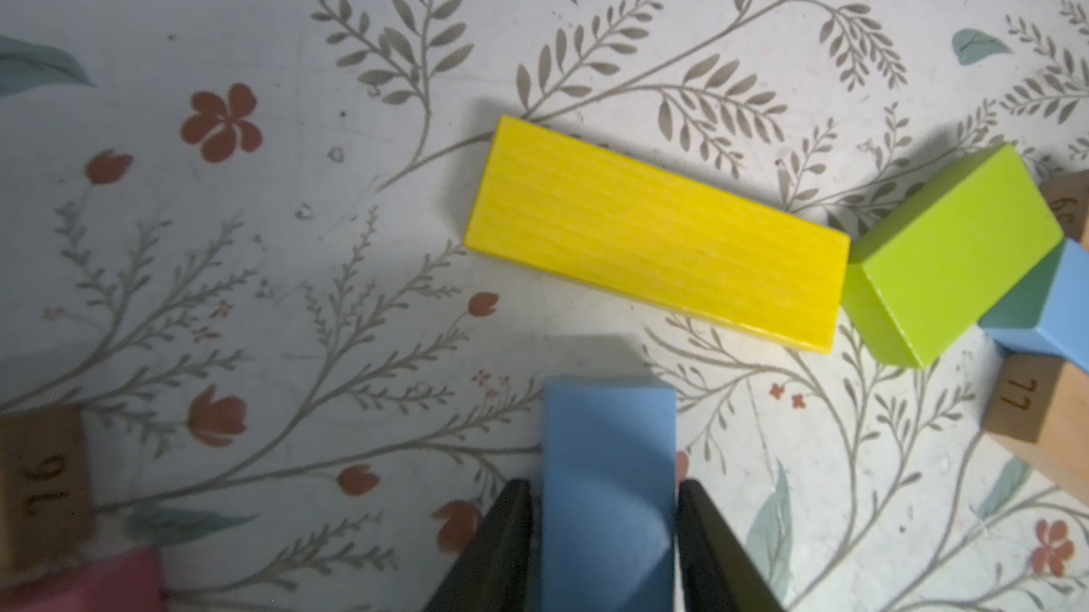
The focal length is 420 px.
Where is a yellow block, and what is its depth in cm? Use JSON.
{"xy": [577, 211], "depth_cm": 9.4}
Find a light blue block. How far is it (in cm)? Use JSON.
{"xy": [611, 420], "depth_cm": 8.9}
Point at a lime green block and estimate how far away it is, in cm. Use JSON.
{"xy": [966, 237], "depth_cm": 11.2}
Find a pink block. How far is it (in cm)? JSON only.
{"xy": [102, 599], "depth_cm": 7.4}
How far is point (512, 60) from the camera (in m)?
0.11
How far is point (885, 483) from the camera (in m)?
0.12
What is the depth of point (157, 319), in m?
0.09
